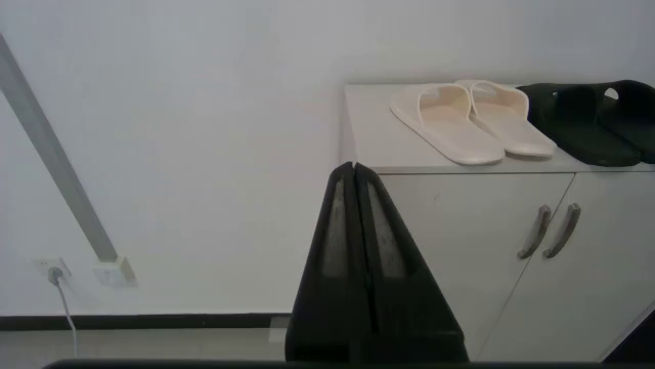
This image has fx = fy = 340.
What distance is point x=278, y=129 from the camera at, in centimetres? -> 59.4 centimetres.
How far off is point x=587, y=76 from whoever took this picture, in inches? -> 23.0 inches.
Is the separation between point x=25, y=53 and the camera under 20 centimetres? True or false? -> False.
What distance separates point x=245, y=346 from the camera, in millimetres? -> 879 millimetres.
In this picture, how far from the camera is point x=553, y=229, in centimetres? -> 41.0 centimetres.
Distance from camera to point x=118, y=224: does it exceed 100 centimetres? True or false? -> False.
